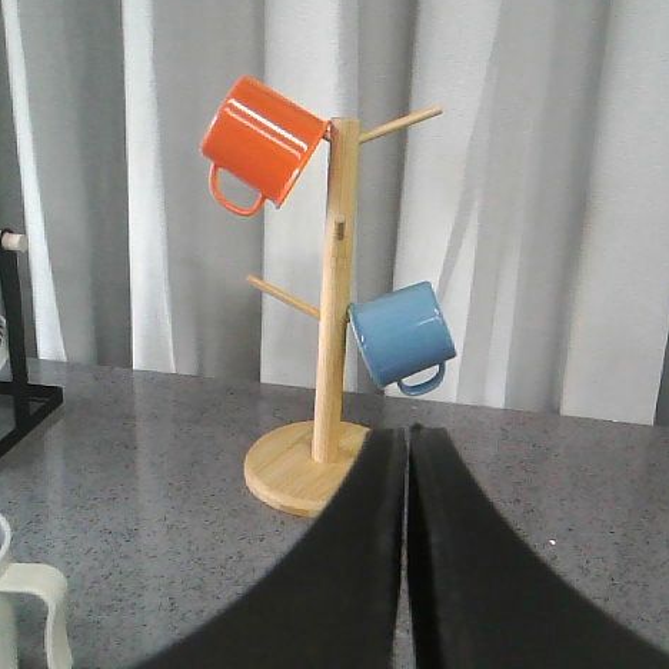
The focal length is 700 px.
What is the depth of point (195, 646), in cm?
6.3
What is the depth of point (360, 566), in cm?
7.7
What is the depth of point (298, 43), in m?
0.614
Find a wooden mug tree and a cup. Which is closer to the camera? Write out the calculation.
Wooden mug tree: at (299, 462), depth ~ 58.5 cm
Cup: at (403, 339), depth ~ 52.9 cm
Comparison: 52.9 < 58.5
Closer: cup
